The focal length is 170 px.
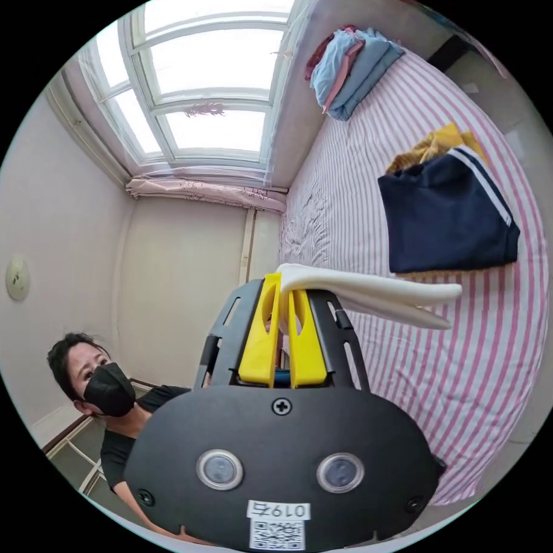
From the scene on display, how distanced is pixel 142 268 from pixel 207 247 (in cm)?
111.2

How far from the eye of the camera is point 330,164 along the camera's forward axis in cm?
94.4

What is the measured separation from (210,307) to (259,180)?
189.9cm

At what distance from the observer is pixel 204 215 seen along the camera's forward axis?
2344 millimetres

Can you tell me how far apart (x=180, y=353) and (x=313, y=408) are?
281.7 centimetres

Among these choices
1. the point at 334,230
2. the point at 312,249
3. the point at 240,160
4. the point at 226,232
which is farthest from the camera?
the point at 226,232

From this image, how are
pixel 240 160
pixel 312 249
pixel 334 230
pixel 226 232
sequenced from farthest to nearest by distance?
1. pixel 226 232
2. pixel 240 160
3. pixel 312 249
4. pixel 334 230

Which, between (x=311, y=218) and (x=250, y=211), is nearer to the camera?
(x=311, y=218)

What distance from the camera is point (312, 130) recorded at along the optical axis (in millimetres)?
1199

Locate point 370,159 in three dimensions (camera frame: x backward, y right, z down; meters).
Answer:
(-0.554, 0.399, -0.503)

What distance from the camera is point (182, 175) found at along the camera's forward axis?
6.253ft

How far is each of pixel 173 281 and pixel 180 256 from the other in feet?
1.268

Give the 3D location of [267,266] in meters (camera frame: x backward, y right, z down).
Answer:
(-2.466, -0.129, -0.147)

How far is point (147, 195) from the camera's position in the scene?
6.699 ft

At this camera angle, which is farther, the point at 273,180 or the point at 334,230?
the point at 273,180

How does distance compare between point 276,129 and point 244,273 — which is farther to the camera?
point 244,273

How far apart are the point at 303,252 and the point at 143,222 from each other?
2.544 metres

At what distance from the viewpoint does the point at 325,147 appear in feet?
3.352

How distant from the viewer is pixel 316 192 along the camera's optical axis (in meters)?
1.177

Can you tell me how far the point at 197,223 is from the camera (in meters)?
2.319

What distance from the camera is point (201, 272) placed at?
2.325 metres

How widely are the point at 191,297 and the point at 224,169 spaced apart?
1843 millimetres

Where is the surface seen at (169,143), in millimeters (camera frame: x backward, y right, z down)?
(-1566, -1440, -1756)
